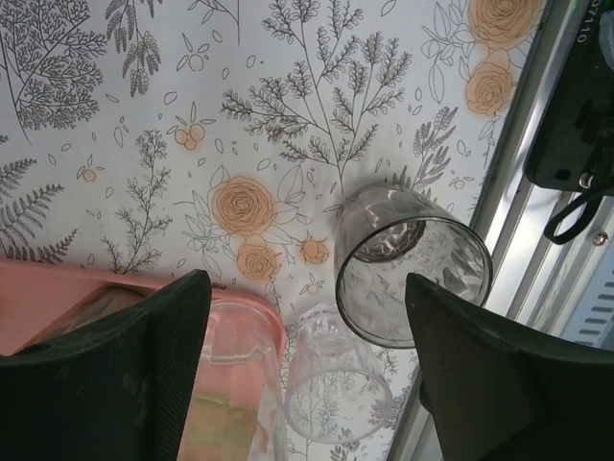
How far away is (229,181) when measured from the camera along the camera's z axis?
0.752 feet

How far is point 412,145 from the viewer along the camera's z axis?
0.224 meters

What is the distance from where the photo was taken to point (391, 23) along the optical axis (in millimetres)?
195

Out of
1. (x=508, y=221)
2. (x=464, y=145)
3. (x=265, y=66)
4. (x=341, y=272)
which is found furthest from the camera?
(x=508, y=221)

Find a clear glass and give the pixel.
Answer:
[335, 379]

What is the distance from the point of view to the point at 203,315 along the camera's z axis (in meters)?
0.139

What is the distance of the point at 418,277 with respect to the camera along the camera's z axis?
0.135 meters

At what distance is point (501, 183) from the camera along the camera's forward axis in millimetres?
237

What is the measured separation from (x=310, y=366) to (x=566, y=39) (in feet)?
0.776

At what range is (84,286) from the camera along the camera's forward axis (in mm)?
252

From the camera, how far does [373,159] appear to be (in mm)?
227

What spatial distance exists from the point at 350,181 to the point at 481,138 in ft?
0.268

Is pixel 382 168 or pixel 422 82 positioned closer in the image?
pixel 422 82

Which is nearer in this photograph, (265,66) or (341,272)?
(341,272)

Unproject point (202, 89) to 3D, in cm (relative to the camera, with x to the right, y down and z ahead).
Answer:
(-5.5, -7.8, 20.6)

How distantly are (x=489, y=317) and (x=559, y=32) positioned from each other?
189 millimetres

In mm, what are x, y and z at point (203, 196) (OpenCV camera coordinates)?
(-62, -22, 233)

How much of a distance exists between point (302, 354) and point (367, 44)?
0.191 meters
